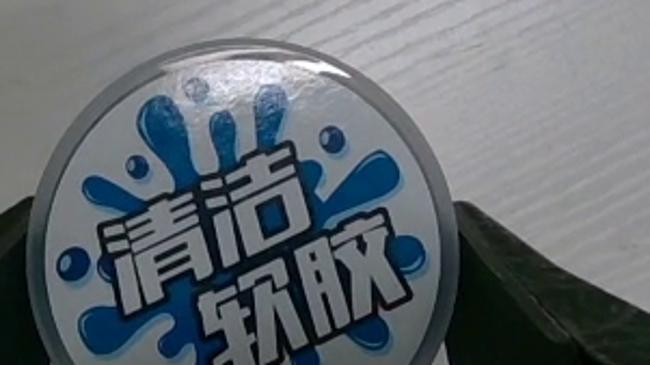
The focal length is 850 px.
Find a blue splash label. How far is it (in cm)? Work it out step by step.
Pixel: (240, 219)
Edges: (31, 254), (443, 254)
Apparent size = 443 - 31 = 412 px
Real size ~ 6.0 cm
Distance from the camera = focal length * real size / apparent size = 850 * 6.0 / 412 = 12.4 cm
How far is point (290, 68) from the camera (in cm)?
12.6
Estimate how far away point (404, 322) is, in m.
0.121
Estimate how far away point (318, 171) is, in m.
0.124
